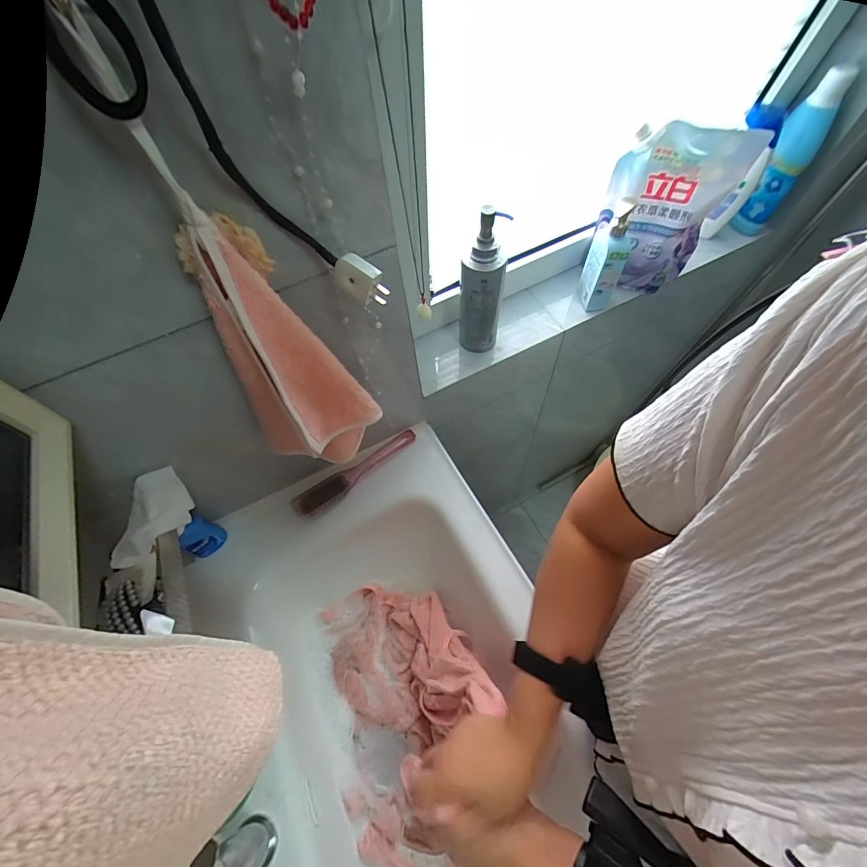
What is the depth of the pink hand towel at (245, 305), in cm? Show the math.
Edge pixels: (125, 122), (376, 423)
Real span across the line of sight ≈ 40.4 cm
Span in pixels = √((376 - 125)² + (423 - 122)²) = 392 px
Focal length ≈ 390 px
Depth = focal length × real span / span in pixels = 390 × 40.4 / 392 = 40.2 cm
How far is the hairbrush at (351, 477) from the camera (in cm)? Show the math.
Edge pixels: (295, 513), (415, 437)
Real span across the line of sight ≈ 23.9 cm
Span in pixels = √((415 - 295)² + (513 - 437)²) = 142 px
Depth = focal length × real span / span in pixels = 390 × 23.9 / 142 = 65.6 cm
